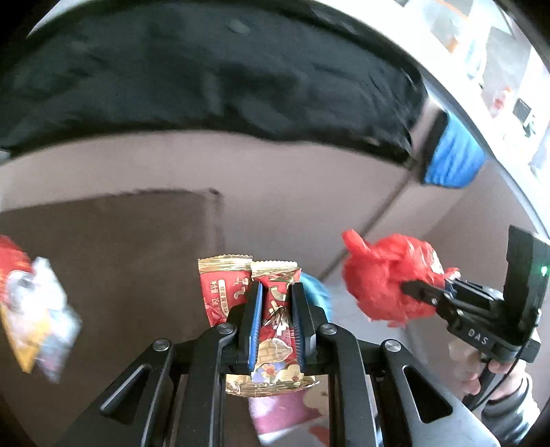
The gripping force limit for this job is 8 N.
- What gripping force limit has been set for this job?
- The gripping force limit is 8 N.
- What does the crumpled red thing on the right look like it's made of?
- Thin plastic
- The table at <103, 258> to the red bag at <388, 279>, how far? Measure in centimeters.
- 30 cm
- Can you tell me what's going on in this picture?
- A black gripper is closed around shiny red and gold snack packets above a work area, while another black gripper on the right is near a crumpled red plastic bag.
